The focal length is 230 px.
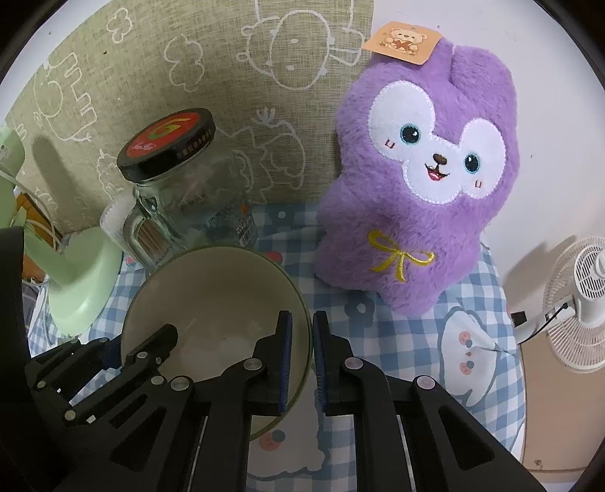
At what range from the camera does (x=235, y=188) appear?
16.7 centimetres

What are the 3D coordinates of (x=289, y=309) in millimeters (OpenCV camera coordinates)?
(-7, 28, 131)

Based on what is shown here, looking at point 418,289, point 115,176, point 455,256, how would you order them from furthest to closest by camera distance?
point 115,176
point 418,289
point 455,256

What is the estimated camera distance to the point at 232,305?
0.537ft

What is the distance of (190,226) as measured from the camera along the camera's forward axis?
5.85 inches

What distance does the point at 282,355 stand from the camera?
0.08m

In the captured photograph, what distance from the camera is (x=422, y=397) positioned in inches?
2.24

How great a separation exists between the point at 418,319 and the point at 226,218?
18.1 centimetres

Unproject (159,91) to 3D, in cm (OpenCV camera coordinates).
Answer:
(-12.2, -14.6, 13.4)

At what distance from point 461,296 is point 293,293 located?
0.17 metres

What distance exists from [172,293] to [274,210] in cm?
14.5

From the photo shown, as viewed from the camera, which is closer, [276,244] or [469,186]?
[469,186]

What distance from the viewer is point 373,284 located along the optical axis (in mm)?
161

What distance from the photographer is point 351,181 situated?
142 mm

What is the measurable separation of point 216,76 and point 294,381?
21.9 centimetres

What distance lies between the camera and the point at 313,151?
0.20m

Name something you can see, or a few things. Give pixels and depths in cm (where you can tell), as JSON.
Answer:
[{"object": "white fan", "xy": [582, 302]}, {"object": "purple plush toy", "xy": [420, 189], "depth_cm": 11.2}]

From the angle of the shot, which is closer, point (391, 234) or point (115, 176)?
point (391, 234)
